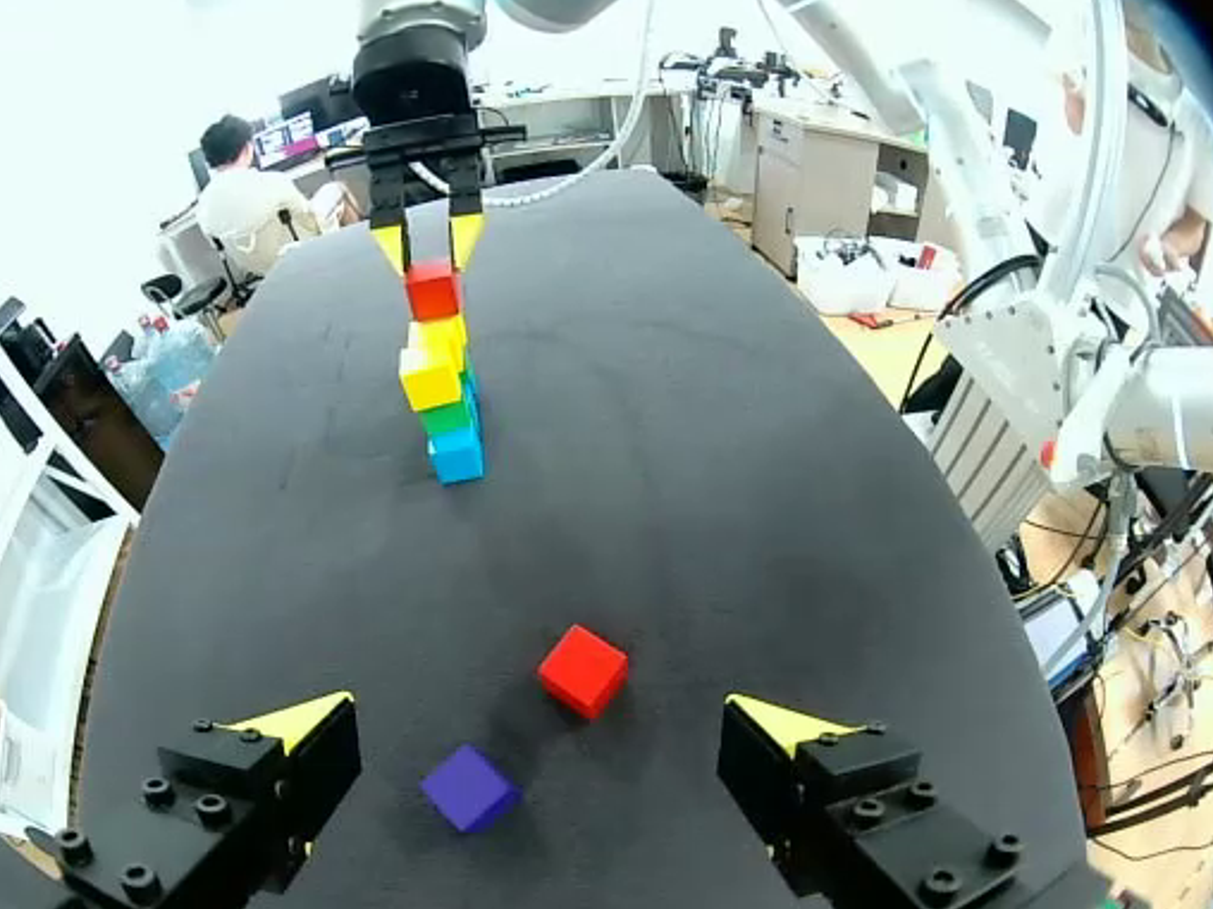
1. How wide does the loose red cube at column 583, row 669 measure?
Around 3.7 centimetres.
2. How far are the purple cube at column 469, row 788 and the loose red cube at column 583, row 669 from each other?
Around 7.6 centimetres.
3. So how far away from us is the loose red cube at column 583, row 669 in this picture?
Around 22.5 centimetres.
